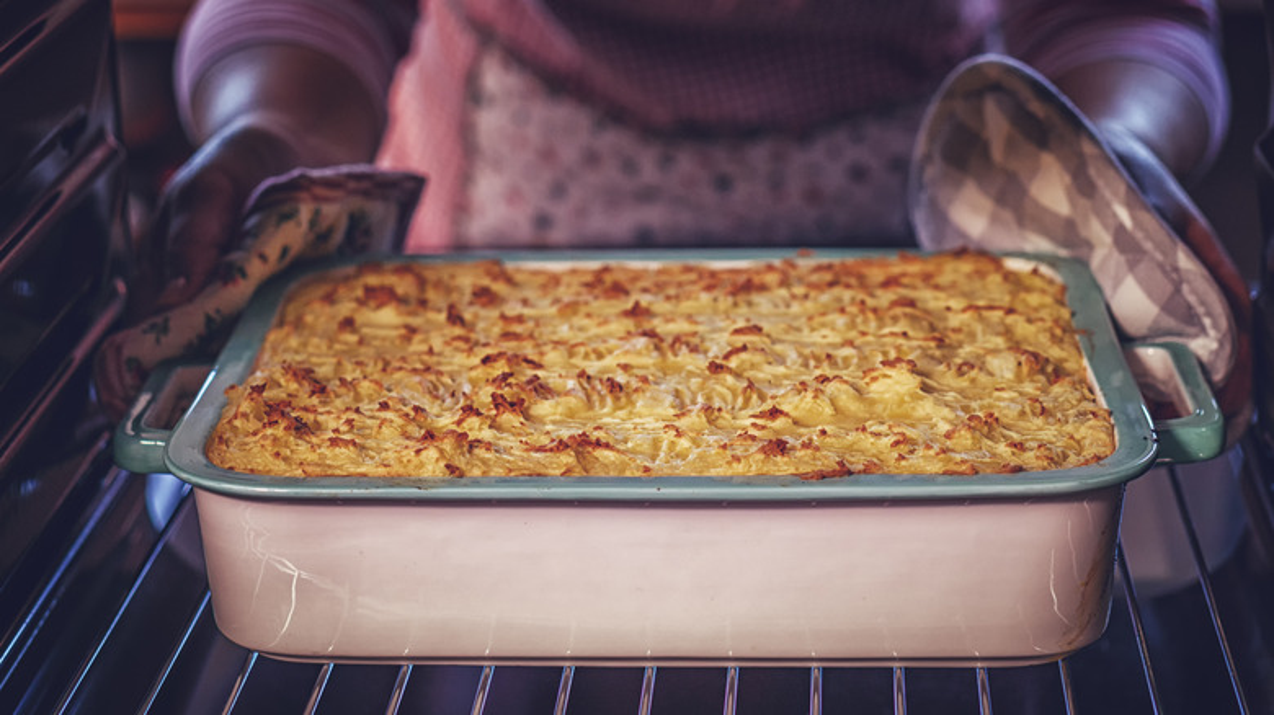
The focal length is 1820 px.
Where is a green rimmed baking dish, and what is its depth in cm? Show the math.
Position in the image: (672, 536)
Opposite edges: (206, 544), (1219, 446)
Size in pixels = sqrt((1219 - 206)^2 + (544 - 446)^2) = 1018 px
True size ≈ 33.1 cm
Distance from the camera = focal length * true size / size in pixels = 1820 * 33.1 / 1018 = 59.2 cm
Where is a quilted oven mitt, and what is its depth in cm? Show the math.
Position in the image: (1077, 213)
Opposite edges: (933, 102), (1250, 353)
Size in pixels = sqrt((1250 - 933)^2 + (353 - 102)^2) = 404 px
True size ≈ 16.9 cm
Distance from the camera = focal length * true size / size in pixels = 1820 * 16.9 / 404 = 76.1 cm
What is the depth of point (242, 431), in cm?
63.2
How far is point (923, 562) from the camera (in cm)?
58.6
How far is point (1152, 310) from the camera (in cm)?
71.0
